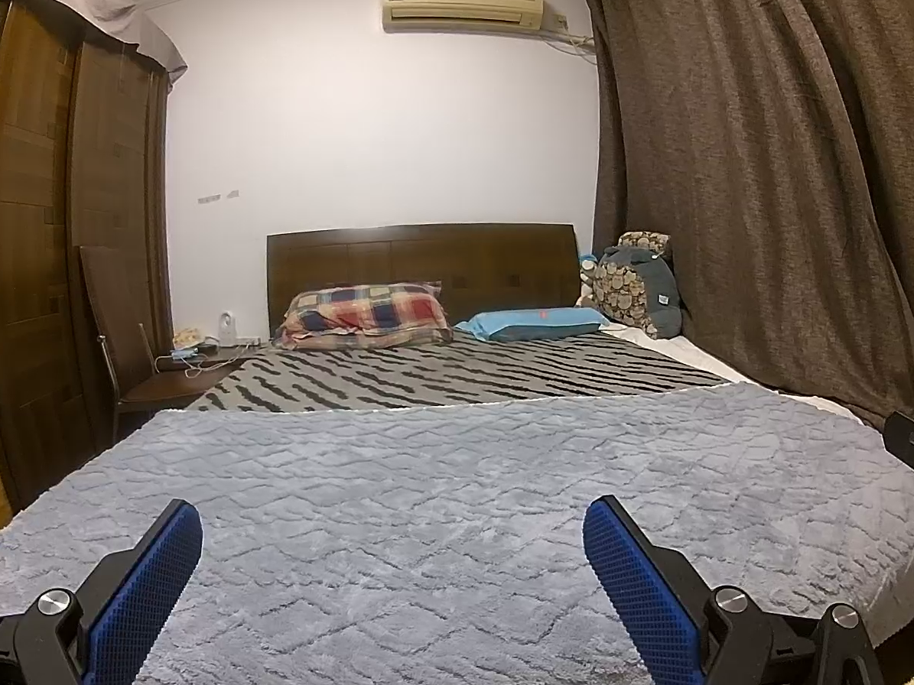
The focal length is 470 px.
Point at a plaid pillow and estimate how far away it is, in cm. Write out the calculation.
Pixel: (346, 317)
Opposite edges: (284, 321), (443, 312)
Apparent size = √((443 - 284)² + (321 - 312)²) = 159 px
Actual size ≈ 61.7 cm
Depth = focal length × actual size / apparent size = 470 × 61.7 / 159 = 182.4 cm
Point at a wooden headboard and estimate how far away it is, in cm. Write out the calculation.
Pixel: (486, 265)
Opposite edges: (267, 280), (578, 268)
Apparent size = √((578 - 267)² + (280 - 268)²) = 311 px
Actual size ≈ 147.9 cm
Depth = focal length × actual size / apparent size = 470 × 147.9 / 311 = 223.5 cm
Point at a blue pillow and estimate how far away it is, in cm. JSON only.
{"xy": [515, 324], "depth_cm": 176.3}
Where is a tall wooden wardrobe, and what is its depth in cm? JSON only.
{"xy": [65, 110], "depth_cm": 120.6}
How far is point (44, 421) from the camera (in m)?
1.226
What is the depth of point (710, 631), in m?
0.060
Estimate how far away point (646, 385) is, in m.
1.086
